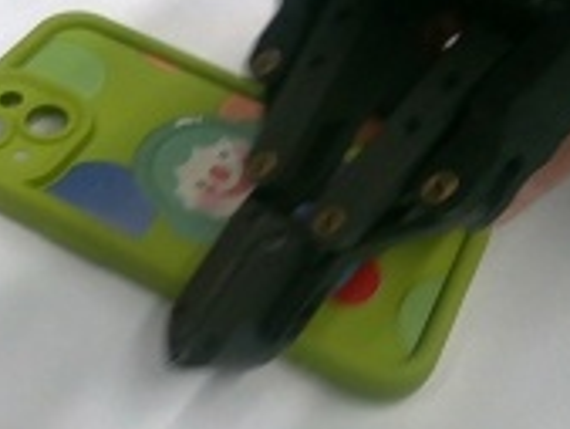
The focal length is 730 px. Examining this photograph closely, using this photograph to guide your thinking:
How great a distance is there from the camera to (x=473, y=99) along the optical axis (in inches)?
5.97

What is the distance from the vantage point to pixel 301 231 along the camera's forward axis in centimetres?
16.4

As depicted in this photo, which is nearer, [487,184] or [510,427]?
[487,184]

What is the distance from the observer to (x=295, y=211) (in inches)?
6.61

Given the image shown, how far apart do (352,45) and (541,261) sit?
0.10 metres

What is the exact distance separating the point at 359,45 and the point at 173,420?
9.6 centimetres

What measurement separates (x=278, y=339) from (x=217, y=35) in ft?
0.44

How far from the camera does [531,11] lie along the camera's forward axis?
0.473 ft

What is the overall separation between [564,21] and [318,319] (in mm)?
87

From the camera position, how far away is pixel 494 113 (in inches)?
5.83

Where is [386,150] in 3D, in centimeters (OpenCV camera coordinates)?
(2.0, -1.3, 15.7)

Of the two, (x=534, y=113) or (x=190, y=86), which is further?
(x=190, y=86)

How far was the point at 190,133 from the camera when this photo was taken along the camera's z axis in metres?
0.22

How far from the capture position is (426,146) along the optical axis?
6.03 inches

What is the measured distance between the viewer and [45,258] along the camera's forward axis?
19.4 cm

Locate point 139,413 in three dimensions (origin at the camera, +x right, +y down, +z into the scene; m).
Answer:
(-0.035, 0.048, 0.172)

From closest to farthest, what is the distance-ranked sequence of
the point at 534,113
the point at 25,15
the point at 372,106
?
the point at 534,113 → the point at 372,106 → the point at 25,15
